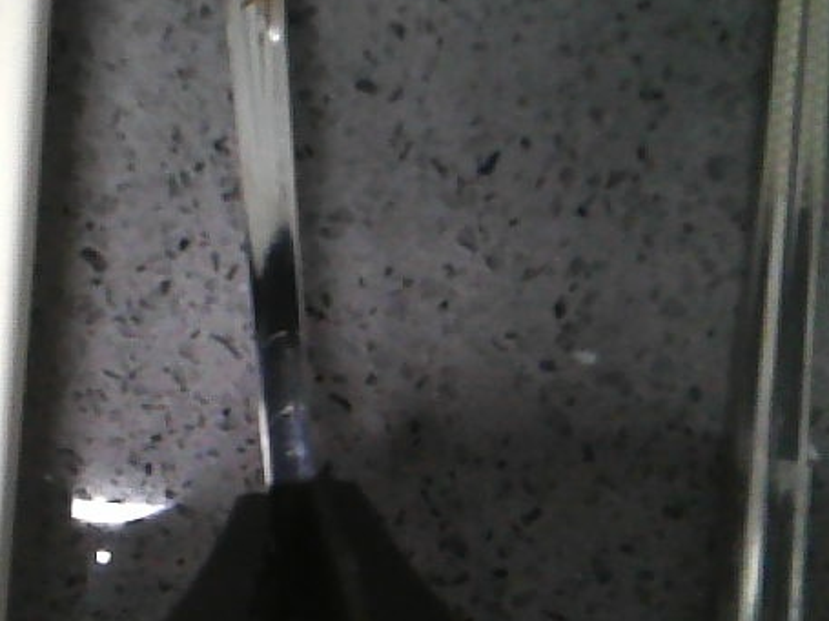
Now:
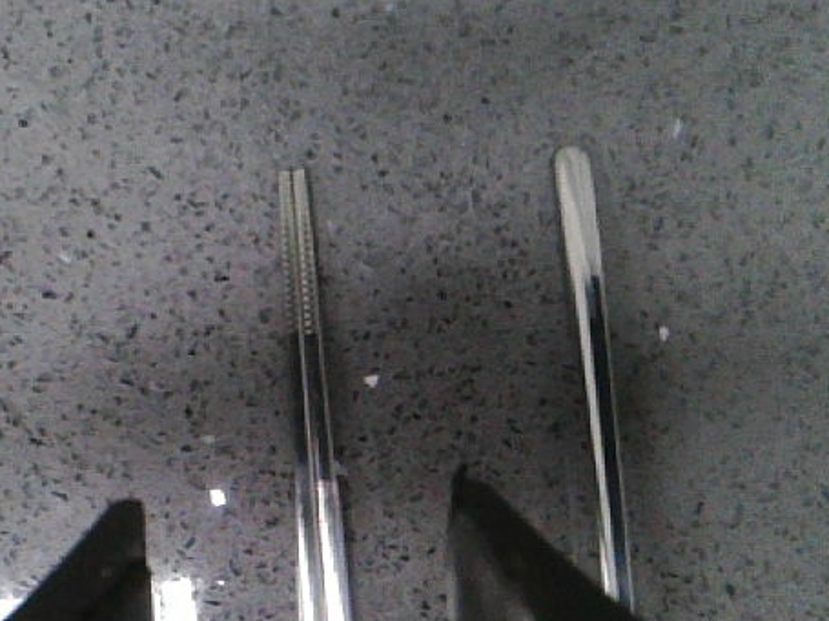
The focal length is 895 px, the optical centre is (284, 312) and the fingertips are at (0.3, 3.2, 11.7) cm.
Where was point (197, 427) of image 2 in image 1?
[572, 333]
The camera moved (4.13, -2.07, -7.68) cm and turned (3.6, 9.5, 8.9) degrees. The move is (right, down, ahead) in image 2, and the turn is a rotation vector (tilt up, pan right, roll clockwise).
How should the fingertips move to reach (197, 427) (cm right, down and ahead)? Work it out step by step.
Same point in image 1: (572, 333)
Lens distortion: small
Corrected for the turn = (572, 333) rotated by (-3.6, -9.5, -8.9) degrees = (420, 355)
Disparity in x = 420 - 197 = 223 px
Pixels from centre = 420 - 284 = 136 px
Depth = (focal length * move right - pixels from centre * move ahead) / disparity = (895 * 4.13 - 136 * (-7.68)) / 223 = (3696.35 - (-1044.48)) / 223 = 4740.83 / 223 = 21.3 cm
Right of the camera = (x - centre x) * depth / focal length = (197 - 284) * 21.3 / 895 = -2.1 cm
Down from the camera = (y - centre y) * depth / focal length = (427 - 312) * 21.3 / 895 = 2.7 cm
Offset = (right, down, depth) - fingertips = (-2.1, 2.7, 21.3) - (0.3, 3.2, 11.7) = (-2.4, -0.5, 9.6) cm
Is that point where the fingertips would close? no
